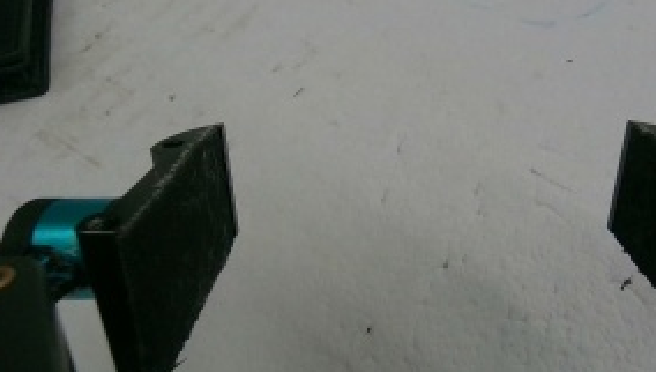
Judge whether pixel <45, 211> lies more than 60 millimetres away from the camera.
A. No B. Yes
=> B
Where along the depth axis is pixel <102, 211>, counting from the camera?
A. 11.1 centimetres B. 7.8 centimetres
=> B
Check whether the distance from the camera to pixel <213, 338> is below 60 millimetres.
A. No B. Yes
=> A
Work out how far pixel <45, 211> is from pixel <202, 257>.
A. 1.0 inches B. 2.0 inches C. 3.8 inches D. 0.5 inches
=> A
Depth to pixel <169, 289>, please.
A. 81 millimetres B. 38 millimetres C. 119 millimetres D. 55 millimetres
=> A
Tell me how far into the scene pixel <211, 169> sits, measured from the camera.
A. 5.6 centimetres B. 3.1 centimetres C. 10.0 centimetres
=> C
